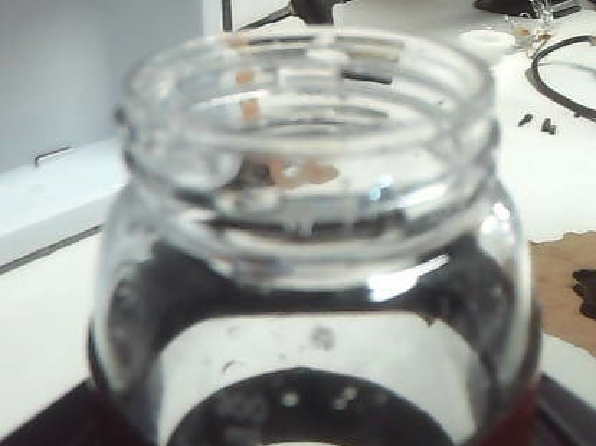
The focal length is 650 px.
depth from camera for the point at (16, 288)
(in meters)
0.292 metres from the camera.
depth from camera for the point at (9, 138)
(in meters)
0.305 metres from the camera.
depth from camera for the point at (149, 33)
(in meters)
0.304 metres from the camera.
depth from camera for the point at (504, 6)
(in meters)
0.649 metres from the camera.
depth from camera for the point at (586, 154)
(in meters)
0.376 metres from the camera.
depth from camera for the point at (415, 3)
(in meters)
0.686 metres from the camera.
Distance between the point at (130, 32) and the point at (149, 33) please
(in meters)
0.009 metres or so.
